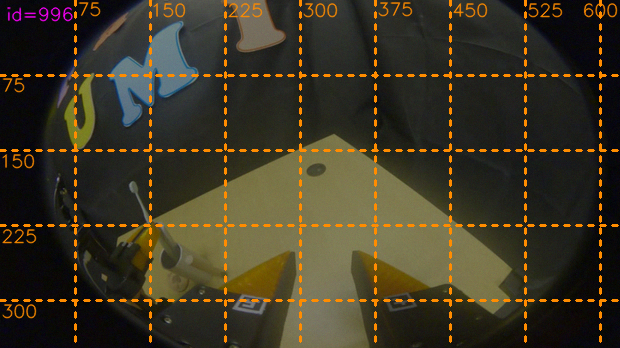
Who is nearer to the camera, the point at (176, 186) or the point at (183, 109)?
The point at (183, 109).
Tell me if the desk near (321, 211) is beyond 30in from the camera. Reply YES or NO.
NO.
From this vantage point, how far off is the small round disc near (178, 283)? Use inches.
About 10.7in.
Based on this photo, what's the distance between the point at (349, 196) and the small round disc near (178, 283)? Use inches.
About 18.1in.
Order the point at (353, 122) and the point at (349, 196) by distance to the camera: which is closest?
The point at (349, 196).
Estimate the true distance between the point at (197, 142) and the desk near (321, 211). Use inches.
About 17.7in.
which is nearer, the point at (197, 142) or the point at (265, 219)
The point at (265, 219).
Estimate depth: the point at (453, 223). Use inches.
About 10.7in.
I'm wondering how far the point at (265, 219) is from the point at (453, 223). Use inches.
About 15.8in.
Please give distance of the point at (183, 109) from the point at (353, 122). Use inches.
About 22.9in.
